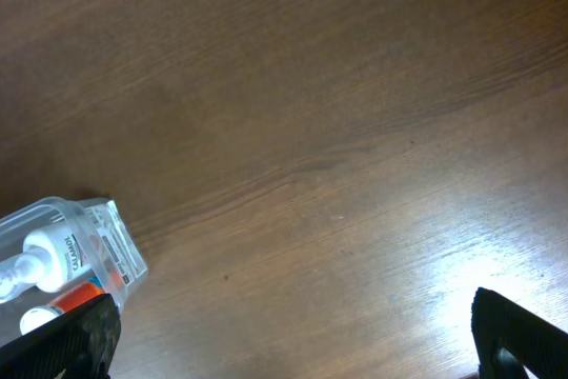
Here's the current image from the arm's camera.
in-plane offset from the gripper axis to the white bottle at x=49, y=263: Left 21.3 centimeters; down 12.0 centimeters.
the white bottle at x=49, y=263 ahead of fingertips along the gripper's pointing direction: 17.9 centimeters.
